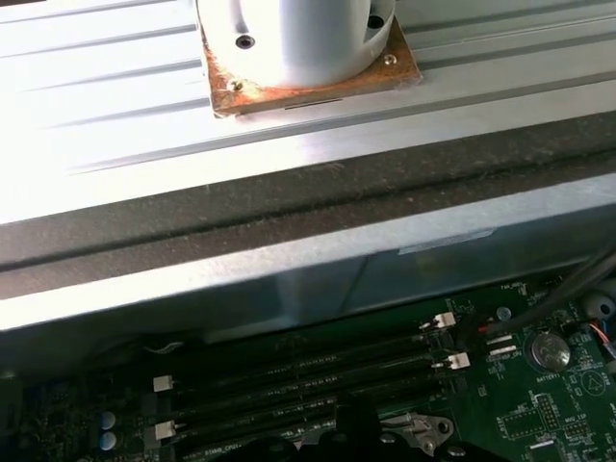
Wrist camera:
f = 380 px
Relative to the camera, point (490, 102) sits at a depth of 0.284 m.
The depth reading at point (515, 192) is 0.070 m.
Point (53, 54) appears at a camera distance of 0.297 m.
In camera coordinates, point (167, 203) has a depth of 0.066 m.
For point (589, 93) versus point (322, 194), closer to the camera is point (322, 194).
